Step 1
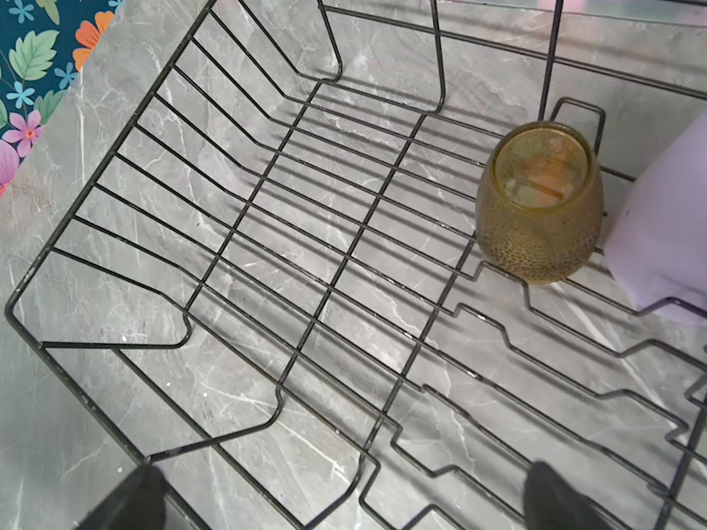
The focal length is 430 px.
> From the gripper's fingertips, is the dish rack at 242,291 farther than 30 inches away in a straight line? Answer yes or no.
no
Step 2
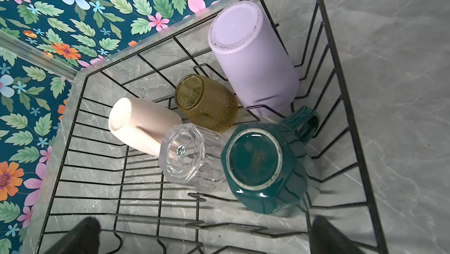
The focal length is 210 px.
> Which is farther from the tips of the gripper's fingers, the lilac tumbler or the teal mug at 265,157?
the lilac tumbler
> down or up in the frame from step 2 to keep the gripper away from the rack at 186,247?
up
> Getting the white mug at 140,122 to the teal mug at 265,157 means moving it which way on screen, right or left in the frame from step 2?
right
